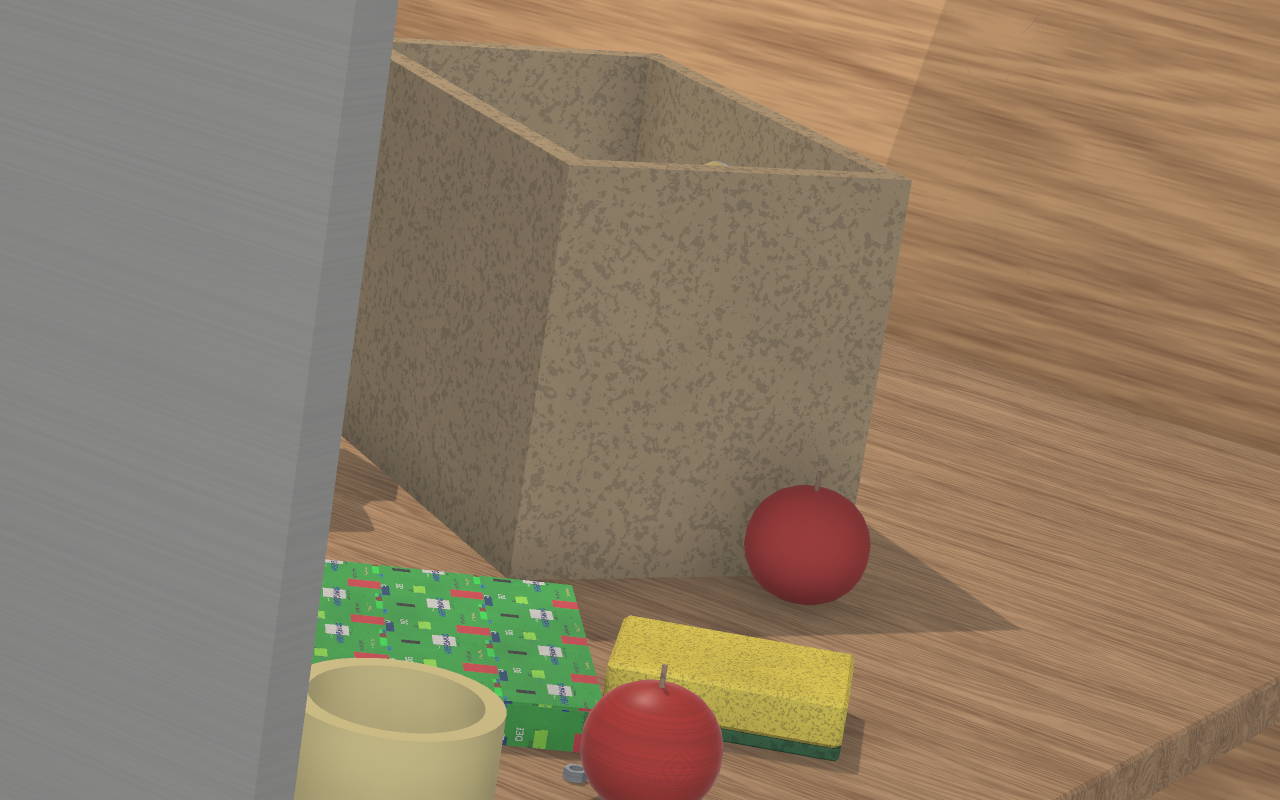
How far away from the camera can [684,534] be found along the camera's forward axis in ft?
5.99

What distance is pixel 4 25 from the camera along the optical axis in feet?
3.41

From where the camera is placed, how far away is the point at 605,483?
5.882 feet

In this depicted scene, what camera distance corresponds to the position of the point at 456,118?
184.8 cm

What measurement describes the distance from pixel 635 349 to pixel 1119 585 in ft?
1.10

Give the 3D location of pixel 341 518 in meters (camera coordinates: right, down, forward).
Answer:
(-0.158, 0.063, 1.841)

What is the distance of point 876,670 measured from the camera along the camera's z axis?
5.696ft

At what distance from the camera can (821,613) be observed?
1.81 metres

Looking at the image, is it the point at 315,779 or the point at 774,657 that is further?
the point at 774,657

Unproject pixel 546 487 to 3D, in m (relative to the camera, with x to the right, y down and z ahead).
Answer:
(-0.048, 0.045, 1.778)

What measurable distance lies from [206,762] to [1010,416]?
126.6 centimetres

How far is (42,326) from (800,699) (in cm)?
62.7

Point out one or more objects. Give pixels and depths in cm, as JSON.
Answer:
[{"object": "sponge", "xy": [744, 683], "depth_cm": 160.5}]

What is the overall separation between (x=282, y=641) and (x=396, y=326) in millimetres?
902

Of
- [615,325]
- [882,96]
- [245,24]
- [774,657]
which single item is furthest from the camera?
[882,96]

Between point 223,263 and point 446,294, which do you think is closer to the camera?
point 223,263

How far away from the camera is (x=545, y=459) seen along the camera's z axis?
1.77m

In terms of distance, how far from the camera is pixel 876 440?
7.034ft
